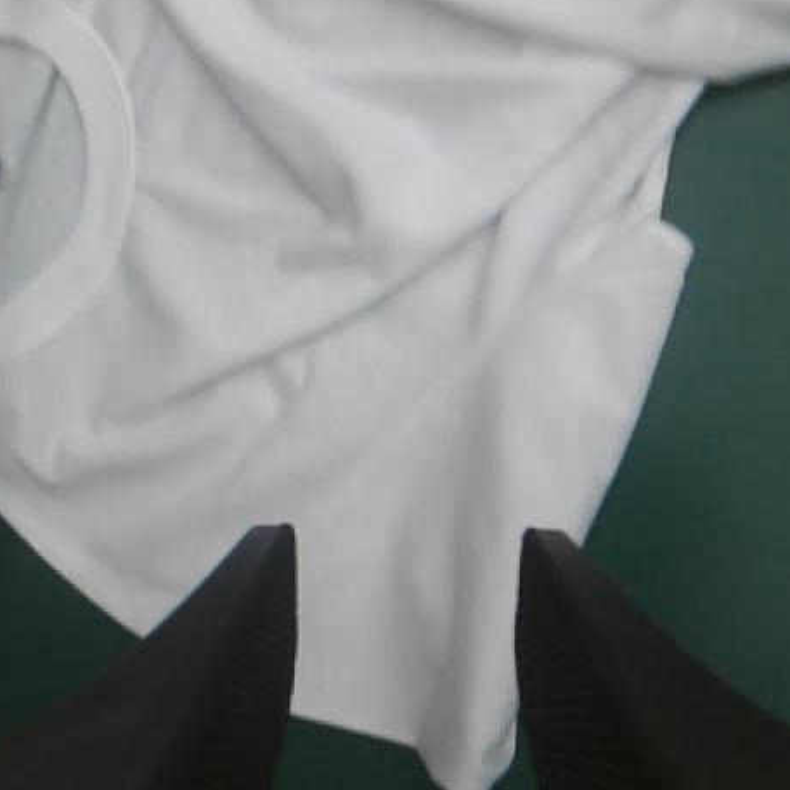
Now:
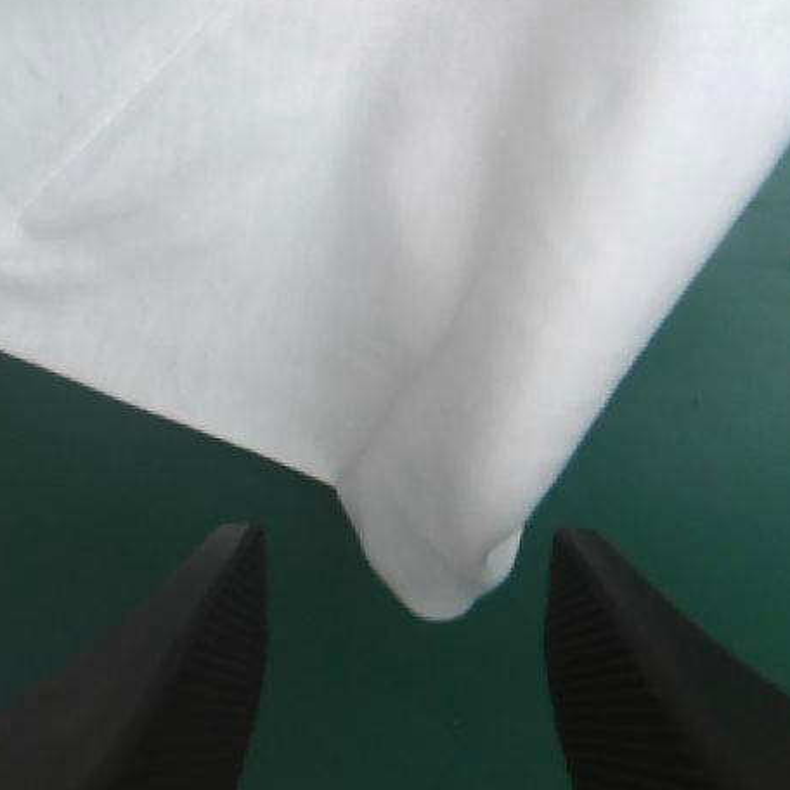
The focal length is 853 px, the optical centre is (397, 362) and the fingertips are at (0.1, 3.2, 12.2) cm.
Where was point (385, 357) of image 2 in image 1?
[426, 667]
